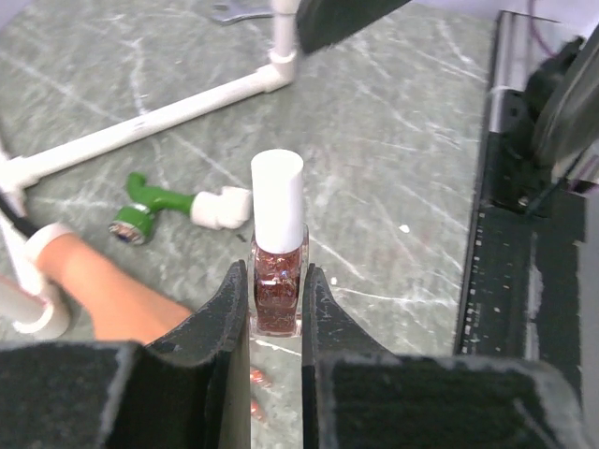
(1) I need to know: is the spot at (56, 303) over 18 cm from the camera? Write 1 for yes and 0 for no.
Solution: 1
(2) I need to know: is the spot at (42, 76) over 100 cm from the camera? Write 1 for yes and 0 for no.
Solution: 0
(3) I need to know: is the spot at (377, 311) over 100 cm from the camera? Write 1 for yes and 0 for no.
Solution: 0
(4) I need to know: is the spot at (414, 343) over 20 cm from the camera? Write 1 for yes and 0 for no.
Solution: 1
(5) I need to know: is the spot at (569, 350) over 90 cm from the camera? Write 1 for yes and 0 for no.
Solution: 0
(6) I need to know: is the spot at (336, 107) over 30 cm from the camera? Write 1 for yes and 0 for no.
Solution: 1
